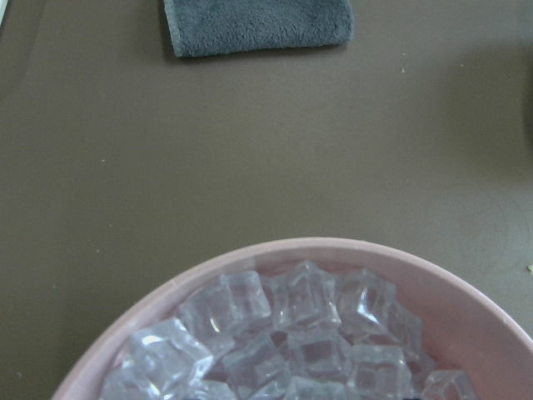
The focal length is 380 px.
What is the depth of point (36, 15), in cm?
24.9
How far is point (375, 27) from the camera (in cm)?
27.9
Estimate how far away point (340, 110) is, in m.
0.261
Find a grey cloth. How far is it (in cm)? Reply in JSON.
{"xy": [259, 25], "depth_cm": 25.1}
